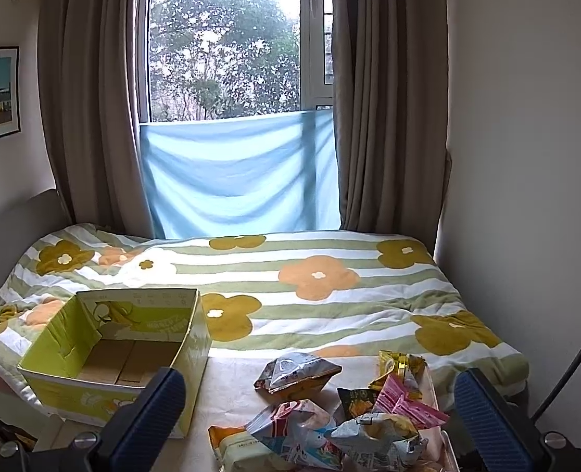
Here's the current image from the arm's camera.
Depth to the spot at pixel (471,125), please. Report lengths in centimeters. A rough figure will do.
110 centimeters
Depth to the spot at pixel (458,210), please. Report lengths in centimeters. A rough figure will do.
130 centimeters
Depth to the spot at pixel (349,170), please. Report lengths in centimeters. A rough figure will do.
153 centimeters
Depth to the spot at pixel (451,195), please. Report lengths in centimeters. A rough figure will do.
137 centimeters
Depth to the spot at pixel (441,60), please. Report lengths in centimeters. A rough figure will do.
118 centimeters
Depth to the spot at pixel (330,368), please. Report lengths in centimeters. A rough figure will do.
43 centimeters
